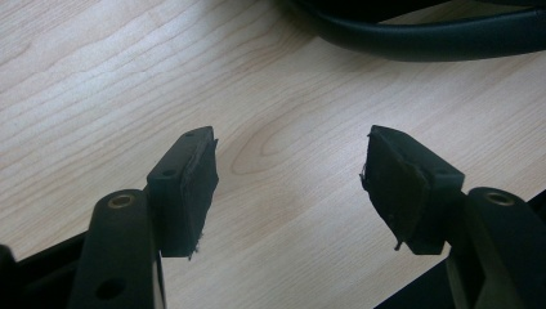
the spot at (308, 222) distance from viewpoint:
7.2 inches
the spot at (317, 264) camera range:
7.2 inches
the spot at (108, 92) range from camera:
6.7 inches
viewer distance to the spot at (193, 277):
7.0 inches
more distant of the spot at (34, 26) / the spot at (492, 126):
the spot at (492, 126)
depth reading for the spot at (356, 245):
7.3 inches
